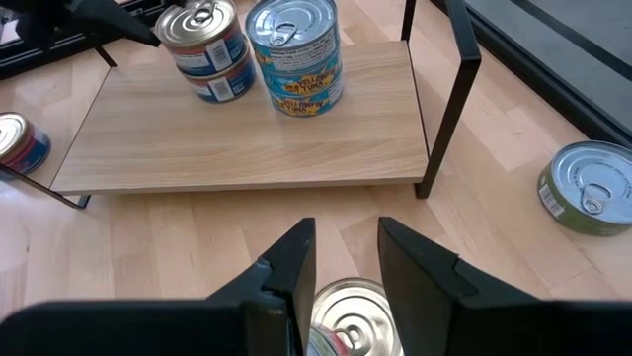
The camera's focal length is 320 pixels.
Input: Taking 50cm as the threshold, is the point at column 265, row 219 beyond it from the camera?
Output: no
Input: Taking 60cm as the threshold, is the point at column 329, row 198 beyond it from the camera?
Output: no
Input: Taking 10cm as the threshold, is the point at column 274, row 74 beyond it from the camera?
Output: yes
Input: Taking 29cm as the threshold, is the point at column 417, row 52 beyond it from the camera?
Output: yes
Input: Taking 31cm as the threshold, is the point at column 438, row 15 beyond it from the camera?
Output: yes
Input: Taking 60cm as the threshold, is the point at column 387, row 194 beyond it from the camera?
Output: no
